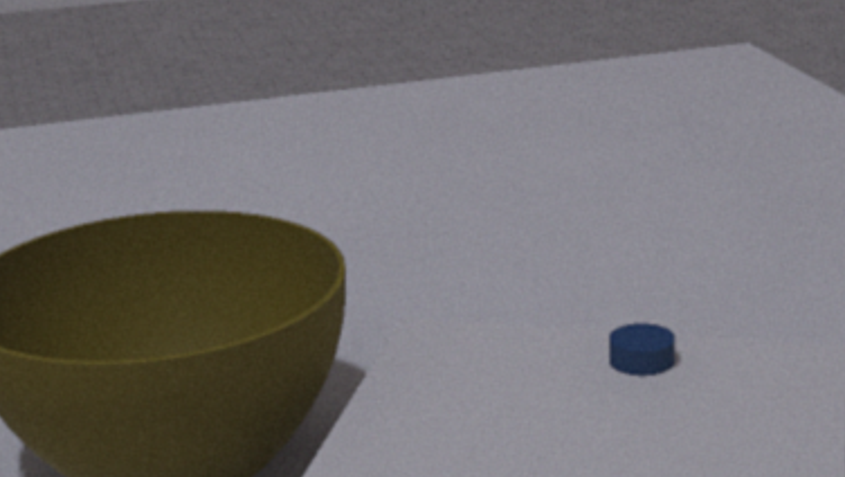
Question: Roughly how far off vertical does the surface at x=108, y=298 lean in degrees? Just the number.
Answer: 20

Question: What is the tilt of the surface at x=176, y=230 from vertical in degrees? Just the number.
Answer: 4

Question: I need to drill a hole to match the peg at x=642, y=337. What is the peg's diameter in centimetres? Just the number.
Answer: 1.7

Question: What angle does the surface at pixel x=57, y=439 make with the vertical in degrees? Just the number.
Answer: 22

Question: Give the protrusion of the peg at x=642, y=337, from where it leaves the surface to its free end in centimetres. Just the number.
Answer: 0.7

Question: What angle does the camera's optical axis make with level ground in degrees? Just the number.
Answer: 22

